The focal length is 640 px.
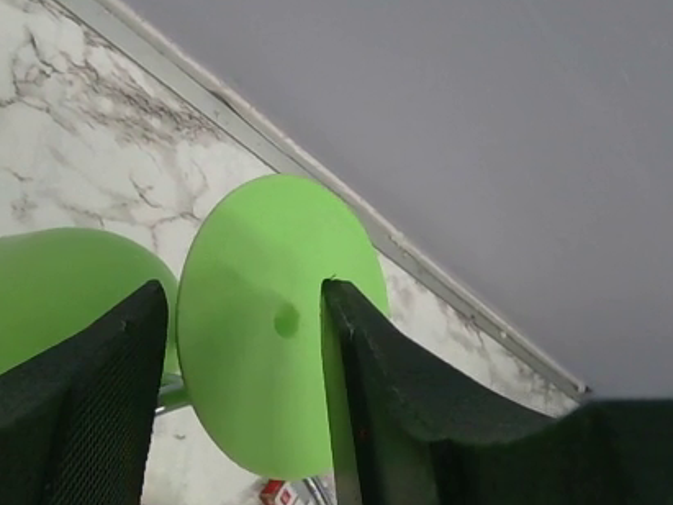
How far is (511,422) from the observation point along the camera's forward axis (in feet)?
0.235

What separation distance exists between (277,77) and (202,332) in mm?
403

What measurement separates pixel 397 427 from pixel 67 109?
39.3 centimetres

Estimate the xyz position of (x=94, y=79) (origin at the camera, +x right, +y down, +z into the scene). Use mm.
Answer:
(-165, -118, 418)

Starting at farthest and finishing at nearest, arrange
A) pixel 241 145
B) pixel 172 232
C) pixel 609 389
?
pixel 609 389
pixel 241 145
pixel 172 232

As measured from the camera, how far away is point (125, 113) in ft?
1.424

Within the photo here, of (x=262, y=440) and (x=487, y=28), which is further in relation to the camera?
(x=487, y=28)

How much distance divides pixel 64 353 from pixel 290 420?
0.240ft

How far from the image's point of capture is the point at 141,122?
1.459 feet

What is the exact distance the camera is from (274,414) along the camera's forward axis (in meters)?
0.153

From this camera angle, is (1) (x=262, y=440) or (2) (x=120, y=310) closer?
(2) (x=120, y=310)

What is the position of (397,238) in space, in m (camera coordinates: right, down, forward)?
(0.063, -0.015, 0.690)

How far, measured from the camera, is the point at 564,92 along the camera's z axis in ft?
1.535

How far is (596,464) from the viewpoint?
0.035 metres

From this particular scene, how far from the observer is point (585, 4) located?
0.393 meters

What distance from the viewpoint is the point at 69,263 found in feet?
0.712

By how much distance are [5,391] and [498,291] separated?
76.1 cm

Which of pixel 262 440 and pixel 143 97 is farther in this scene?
pixel 143 97

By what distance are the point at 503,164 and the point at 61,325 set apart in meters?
0.440

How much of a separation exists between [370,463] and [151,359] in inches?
2.16

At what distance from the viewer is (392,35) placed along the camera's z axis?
0.445 metres

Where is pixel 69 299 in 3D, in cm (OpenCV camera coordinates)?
(-8.9, 1.6, 20.9)

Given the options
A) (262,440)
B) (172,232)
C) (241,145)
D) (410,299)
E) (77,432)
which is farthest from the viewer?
(410,299)
